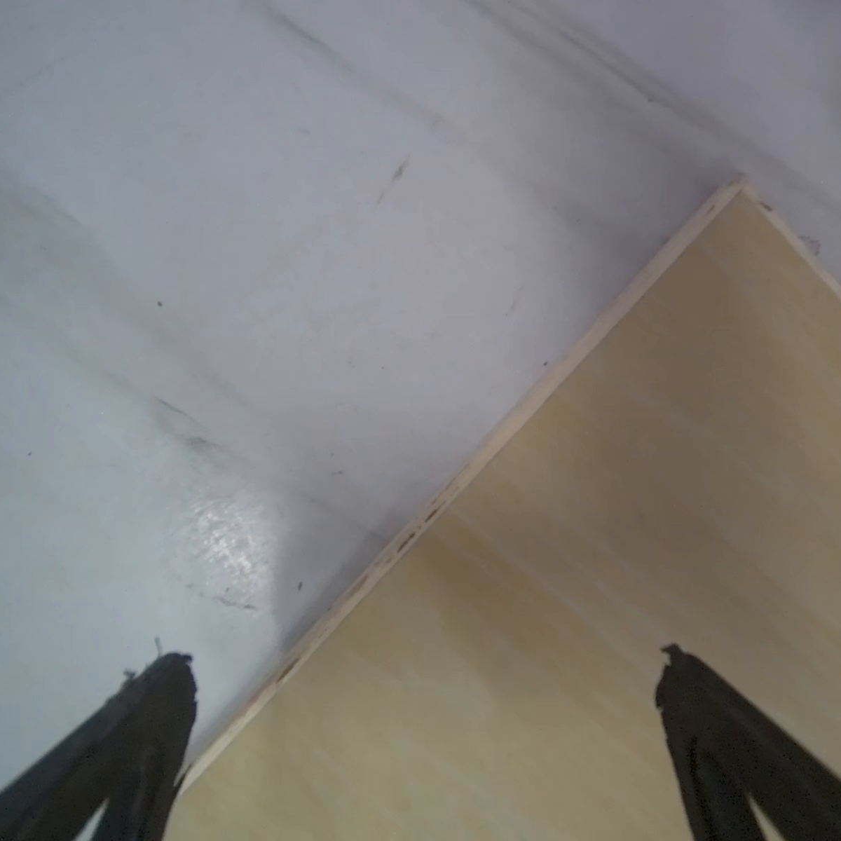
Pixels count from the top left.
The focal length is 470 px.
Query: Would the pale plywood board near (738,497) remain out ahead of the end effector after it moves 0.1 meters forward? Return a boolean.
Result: false
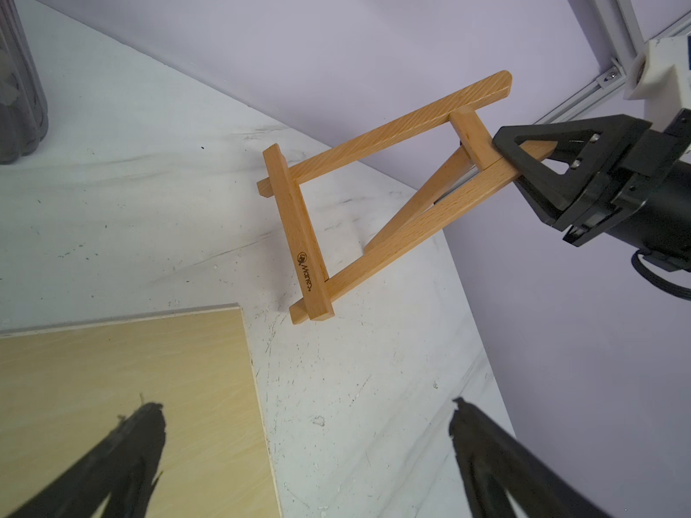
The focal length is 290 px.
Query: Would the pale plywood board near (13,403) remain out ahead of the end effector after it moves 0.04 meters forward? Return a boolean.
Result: true
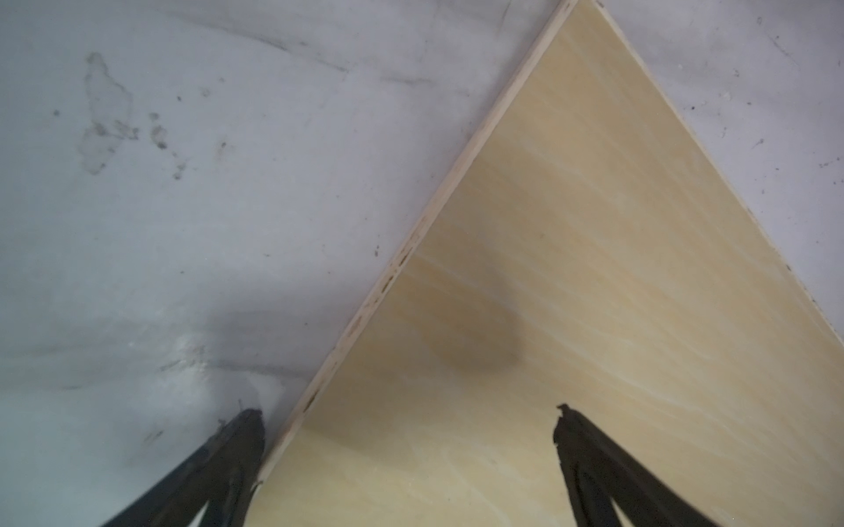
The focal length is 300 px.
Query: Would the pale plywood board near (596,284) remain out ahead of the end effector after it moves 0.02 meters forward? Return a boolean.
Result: true
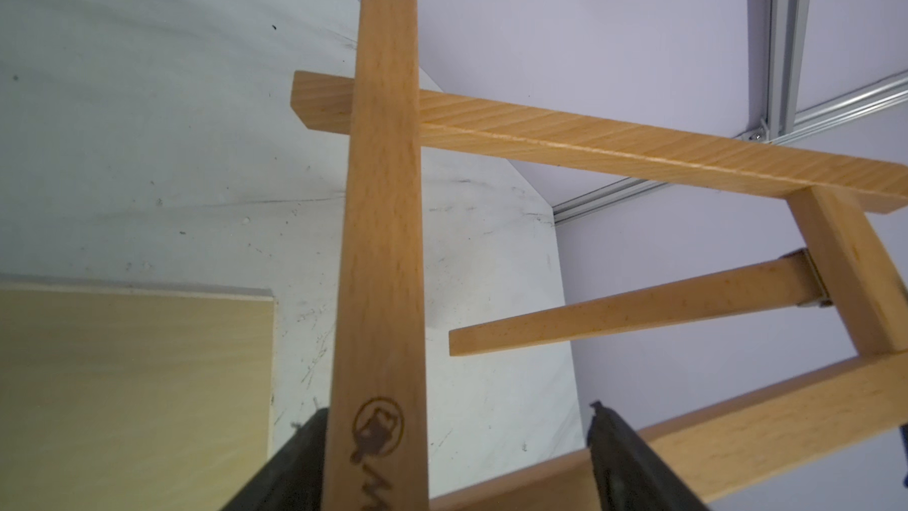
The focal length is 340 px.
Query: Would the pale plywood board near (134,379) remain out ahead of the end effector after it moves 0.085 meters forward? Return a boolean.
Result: false
